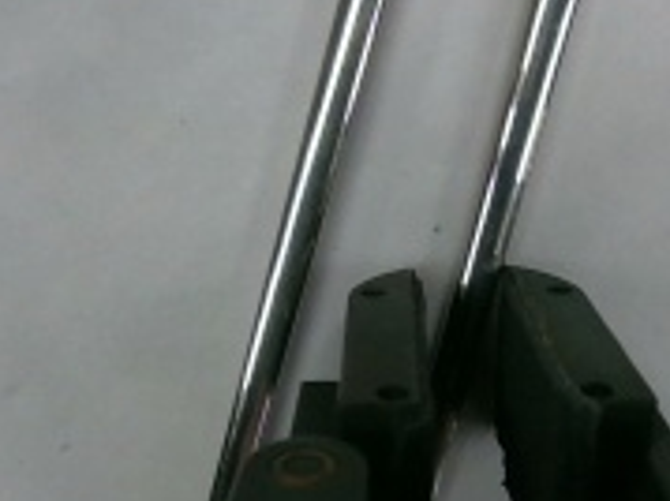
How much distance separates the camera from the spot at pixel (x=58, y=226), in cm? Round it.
About 11 centimetres.
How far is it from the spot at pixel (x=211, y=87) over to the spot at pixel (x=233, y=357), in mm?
About 36 millimetres.
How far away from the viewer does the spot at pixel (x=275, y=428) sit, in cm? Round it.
About 11 centimetres.
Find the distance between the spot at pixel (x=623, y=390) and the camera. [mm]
About 70 millimetres.
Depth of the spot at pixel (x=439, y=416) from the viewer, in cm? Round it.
About 10 centimetres.
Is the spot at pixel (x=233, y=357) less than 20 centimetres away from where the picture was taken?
Yes.
